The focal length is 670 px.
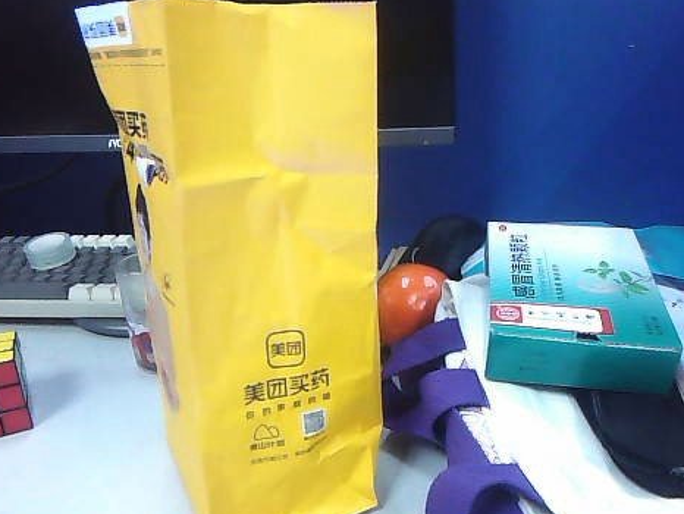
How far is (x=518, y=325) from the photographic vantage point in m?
0.384

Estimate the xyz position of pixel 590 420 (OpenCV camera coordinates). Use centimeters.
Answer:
(14.1, 9.3, 37.0)

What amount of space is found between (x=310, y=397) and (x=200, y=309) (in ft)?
0.250

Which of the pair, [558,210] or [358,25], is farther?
[558,210]

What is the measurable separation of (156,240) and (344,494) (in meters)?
0.173

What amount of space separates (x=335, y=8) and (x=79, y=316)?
18.57 inches

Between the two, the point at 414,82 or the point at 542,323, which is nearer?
the point at 542,323

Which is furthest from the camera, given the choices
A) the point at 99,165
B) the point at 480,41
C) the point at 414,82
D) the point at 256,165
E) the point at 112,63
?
the point at 99,165

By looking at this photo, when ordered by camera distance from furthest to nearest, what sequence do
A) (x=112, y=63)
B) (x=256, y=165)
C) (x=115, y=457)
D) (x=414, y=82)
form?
(x=414, y=82) → (x=115, y=457) → (x=112, y=63) → (x=256, y=165)

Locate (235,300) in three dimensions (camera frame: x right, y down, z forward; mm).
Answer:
(-50, 20, 316)

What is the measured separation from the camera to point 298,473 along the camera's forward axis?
35.7cm

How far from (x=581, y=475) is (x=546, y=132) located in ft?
1.378

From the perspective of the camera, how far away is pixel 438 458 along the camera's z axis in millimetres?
434

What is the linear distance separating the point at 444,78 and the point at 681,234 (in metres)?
0.298

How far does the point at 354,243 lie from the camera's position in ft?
1.093

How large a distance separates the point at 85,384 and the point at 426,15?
41.7cm

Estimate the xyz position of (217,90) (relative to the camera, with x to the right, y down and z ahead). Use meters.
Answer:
(-0.052, -0.071, 0.291)

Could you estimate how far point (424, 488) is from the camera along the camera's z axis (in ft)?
1.342

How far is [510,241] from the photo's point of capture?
0.476 metres

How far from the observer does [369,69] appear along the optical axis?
31.5cm

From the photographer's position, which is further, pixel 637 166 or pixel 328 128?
pixel 637 166

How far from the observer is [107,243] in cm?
76.3

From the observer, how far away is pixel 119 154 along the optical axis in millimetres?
793
